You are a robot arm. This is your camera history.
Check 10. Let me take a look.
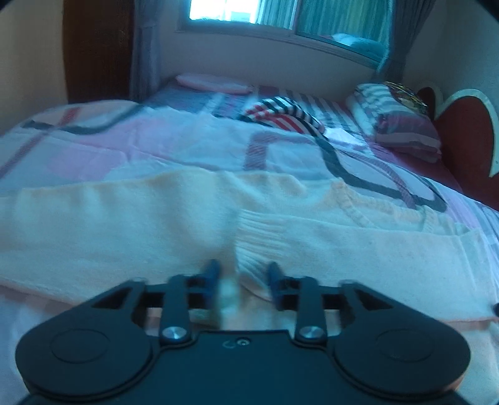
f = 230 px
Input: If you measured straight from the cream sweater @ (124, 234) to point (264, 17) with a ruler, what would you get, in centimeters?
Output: 201.2 centimeters
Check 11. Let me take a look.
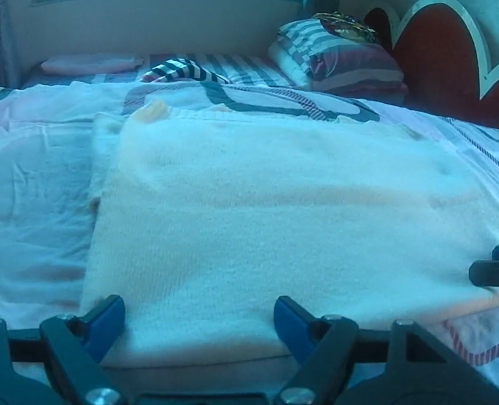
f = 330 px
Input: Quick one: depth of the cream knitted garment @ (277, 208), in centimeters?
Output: 23.6 centimeters
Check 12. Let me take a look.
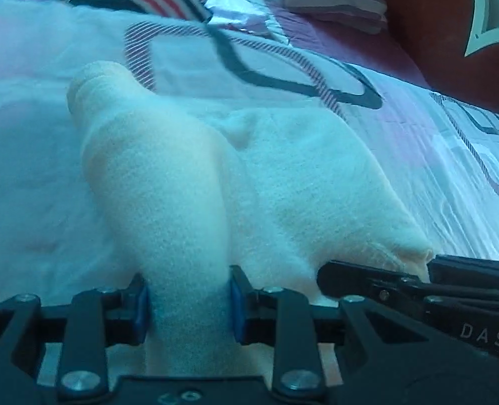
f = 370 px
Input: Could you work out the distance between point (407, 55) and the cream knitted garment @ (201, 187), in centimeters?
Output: 167.2 centimeters
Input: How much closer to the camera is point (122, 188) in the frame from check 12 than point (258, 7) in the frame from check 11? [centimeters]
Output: 158.5 centimeters
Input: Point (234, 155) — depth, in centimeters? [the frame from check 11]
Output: 28.4 centimeters
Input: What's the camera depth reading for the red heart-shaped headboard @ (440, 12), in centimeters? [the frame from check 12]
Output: 129.9 centimeters
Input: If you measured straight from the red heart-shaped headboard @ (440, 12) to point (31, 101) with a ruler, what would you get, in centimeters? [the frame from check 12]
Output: 163.0 centimeters
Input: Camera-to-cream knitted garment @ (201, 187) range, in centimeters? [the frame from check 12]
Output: 14.6 centimeters
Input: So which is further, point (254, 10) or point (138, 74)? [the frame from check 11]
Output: point (254, 10)
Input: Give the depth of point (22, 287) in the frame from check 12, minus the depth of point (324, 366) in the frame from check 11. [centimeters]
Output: 10.1 centimeters
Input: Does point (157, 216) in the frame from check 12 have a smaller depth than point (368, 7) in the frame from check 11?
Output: yes
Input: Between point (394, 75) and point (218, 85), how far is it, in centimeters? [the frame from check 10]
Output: 137.2 centimeters
